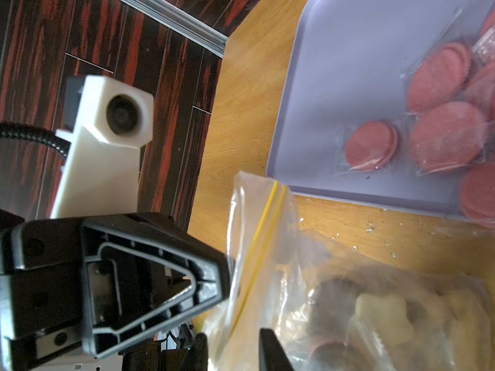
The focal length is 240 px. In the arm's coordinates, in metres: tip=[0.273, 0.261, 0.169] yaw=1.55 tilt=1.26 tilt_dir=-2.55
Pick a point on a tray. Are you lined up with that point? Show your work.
Tray: pixel (359, 41)
Spot straight below the gripper: (229, 343)
Error right in the image ~ 0.017 m
Error up in the image ~ 0.274 m
Image right, in the arm's axes = (cos(yaw), sin(yaw)) = (cos(1.55), sin(1.55)) = (0.021, 1.000)
Image up, in the arm's axes = (-sin(yaw), cos(yaw)) = (-1.000, 0.021)
Move = error right * image right + error up * image up = 0.017 * (0.021, 1.000) + 0.274 * (-1.000, 0.021) = (-0.274, 0.023) m
New position = tip + move = (0.273, 0.261) + (-0.274, 0.023) = (-0.001, 0.284) m
Distance to move = sqrt((-0.274)**2 + 0.023**2) = 0.275 m
Lined up (within 0.02 m)? 0.275 >= 0.02, so no
